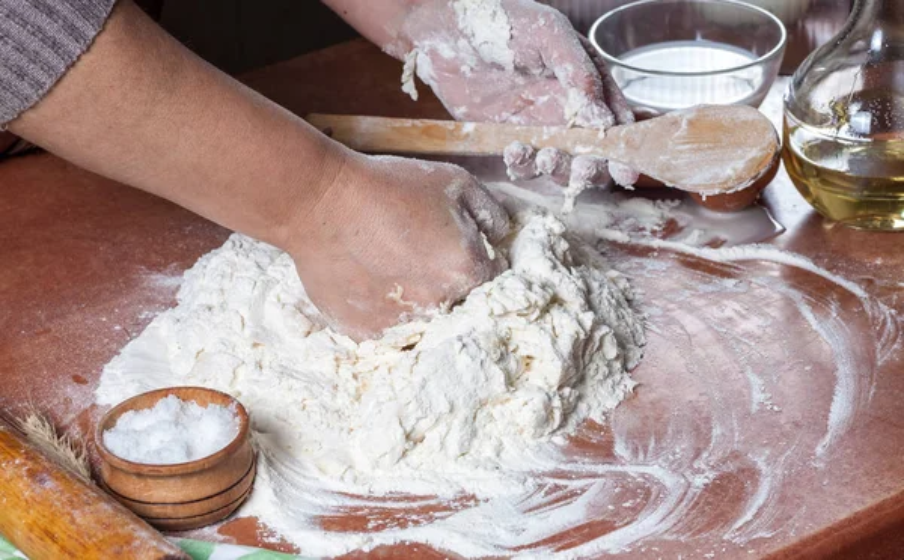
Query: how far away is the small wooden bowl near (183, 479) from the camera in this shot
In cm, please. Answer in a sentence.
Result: The depth of the small wooden bowl near (183, 479) is 84.8 centimeters.
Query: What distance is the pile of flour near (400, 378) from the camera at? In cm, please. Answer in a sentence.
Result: The range from the camera to the pile of flour near (400, 378) is 90.8 centimeters.
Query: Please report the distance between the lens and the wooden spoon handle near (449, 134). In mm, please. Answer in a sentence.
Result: The wooden spoon handle near (449, 134) sits 1070 millimeters from the camera.
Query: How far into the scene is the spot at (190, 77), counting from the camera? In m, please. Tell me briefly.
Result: The spot at (190, 77) is at a depth of 0.885 meters.
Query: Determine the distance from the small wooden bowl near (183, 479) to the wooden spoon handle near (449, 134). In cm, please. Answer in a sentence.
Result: Between the small wooden bowl near (183, 479) and the wooden spoon handle near (449, 134), the distance is 30.8 centimeters.
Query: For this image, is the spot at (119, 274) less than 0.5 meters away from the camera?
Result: No
